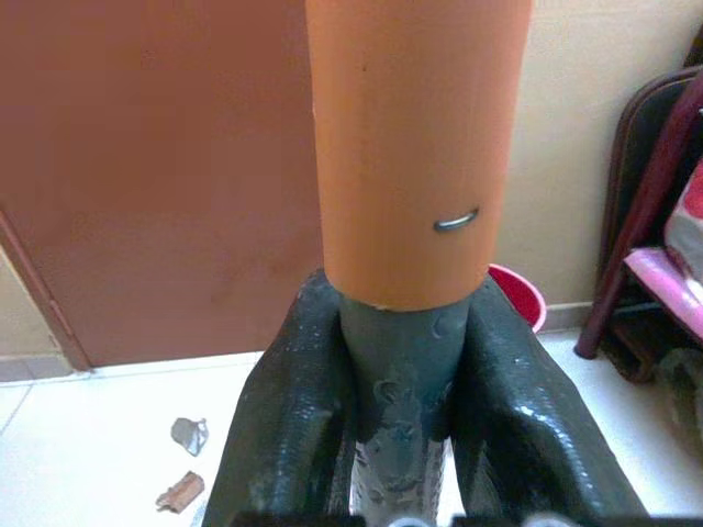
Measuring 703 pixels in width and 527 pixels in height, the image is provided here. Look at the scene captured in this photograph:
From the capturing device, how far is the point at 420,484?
0.087m

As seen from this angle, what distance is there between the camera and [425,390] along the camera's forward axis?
6.9 cm

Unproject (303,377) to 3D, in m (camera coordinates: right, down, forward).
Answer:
(-0.007, 0.016, 0.062)

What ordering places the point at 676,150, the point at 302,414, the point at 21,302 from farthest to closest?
the point at 21,302 → the point at 676,150 → the point at 302,414

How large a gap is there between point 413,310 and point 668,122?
0.964m

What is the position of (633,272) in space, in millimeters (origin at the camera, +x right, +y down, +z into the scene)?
(554, 21, 892)

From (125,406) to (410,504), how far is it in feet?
3.686

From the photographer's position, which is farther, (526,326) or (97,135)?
(97,135)

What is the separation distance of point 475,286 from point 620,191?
1016mm

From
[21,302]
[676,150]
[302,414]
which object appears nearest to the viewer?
[302,414]

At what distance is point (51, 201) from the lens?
2.871 ft

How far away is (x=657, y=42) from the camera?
0.819m

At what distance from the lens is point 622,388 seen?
102.4cm

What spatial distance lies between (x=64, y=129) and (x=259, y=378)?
3.101ft

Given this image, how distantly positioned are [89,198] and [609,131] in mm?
1048

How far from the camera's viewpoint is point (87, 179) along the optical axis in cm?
85.8

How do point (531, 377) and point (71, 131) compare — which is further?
point (71, 131)

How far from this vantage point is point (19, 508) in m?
0.849

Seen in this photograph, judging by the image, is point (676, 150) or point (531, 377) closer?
point (531, 377)

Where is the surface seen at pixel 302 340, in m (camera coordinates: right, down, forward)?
(-0.008, 0.012, 0.068)

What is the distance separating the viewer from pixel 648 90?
0.824m

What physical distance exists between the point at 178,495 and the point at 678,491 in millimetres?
936

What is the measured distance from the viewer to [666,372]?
95.5 centimetres
